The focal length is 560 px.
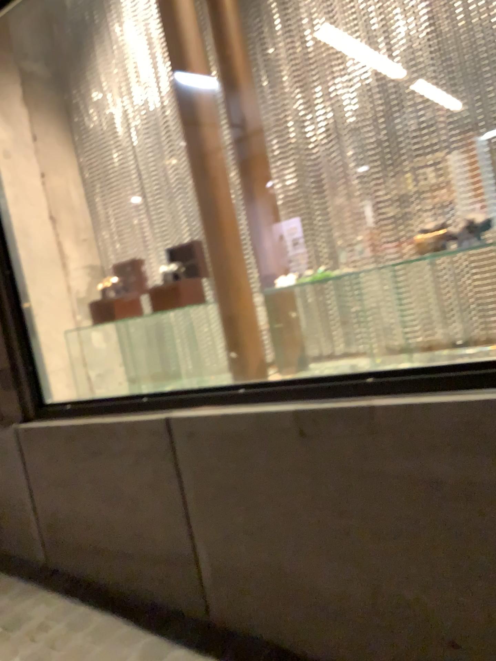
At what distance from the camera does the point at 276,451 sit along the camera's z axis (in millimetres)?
1538

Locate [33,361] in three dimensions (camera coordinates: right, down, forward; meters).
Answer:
(-0.85, 0.15, 2.22)

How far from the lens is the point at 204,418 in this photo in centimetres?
166

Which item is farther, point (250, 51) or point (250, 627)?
point (250, 51)

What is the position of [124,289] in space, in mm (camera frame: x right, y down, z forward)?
(-514, -143, 2334)

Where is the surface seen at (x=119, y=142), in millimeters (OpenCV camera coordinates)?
(-573, -812, 2496)

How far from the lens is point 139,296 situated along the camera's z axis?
2.31m

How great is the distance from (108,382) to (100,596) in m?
0.96

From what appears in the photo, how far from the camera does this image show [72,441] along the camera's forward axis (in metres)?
2.02

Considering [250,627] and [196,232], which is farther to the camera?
[196,232]

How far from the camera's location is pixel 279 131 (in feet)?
6.72

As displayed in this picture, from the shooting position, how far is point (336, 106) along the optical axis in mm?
1940

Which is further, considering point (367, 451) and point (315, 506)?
point (315, 506)

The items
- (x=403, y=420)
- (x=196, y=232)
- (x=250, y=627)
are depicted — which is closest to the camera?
(x=403, y=420)

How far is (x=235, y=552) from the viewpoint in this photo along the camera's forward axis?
5.53 feet

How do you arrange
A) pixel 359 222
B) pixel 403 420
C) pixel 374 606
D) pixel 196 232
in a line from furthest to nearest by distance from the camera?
pixel 196 232
pixel 359 222
pixel 374 606
pixel 403 420

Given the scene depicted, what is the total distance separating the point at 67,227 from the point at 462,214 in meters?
1.67

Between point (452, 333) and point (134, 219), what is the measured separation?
1.44 m

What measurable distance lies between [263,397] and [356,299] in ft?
2.04

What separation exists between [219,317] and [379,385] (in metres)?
0.58

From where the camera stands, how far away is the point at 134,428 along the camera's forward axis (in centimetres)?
184

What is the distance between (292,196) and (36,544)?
172 centimetres

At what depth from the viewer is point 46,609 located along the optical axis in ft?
6.24
